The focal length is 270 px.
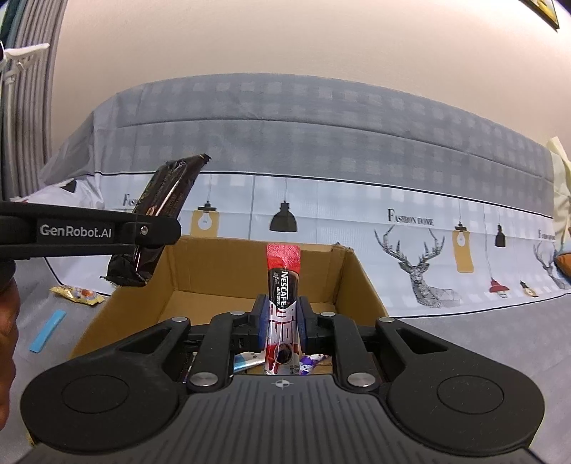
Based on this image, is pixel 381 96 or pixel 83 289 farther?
pixel 381 96

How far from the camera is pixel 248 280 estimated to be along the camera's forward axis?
0.401 m

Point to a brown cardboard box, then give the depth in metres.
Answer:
[357,286], 0.327 metres

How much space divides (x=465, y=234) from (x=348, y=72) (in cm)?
54.5

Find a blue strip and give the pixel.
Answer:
(48,330)

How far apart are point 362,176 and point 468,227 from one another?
32.0 cm

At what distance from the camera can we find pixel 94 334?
189mm

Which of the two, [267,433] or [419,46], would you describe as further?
[419,46]

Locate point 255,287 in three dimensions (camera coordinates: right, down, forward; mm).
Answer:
(-44, 74, 407)

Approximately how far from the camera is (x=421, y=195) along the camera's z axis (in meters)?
0.571

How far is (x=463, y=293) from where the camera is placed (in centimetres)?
49.1

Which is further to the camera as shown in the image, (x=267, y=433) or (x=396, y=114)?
(x=396, y=114)

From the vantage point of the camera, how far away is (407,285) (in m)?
0.508

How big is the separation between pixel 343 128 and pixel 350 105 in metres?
0.062

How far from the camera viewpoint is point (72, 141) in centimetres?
54.7

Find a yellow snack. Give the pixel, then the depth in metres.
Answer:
(77, 294), 0.365 metres

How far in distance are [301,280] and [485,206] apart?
0.581m

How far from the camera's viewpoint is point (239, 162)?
1.839 ft

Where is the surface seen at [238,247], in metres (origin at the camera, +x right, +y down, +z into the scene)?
(-0.065, 0.011, 0.378)

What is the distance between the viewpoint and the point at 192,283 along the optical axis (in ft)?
1.326
